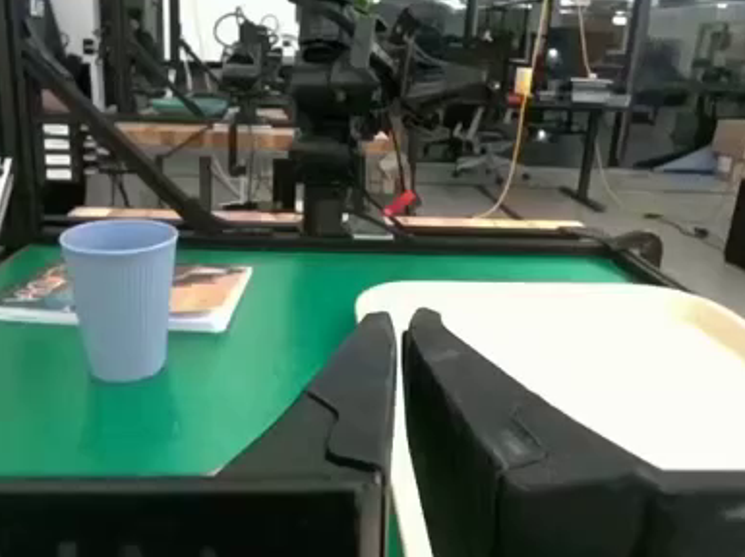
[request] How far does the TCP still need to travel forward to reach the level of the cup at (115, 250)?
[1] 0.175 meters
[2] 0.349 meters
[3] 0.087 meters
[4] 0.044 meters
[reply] 2
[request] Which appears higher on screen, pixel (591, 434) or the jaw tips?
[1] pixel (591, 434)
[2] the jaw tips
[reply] 2
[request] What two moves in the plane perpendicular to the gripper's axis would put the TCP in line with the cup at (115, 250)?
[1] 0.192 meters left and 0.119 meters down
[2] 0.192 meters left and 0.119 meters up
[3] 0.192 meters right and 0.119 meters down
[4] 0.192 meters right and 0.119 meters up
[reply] 1
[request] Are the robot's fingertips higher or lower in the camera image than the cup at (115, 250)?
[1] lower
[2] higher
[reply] 1
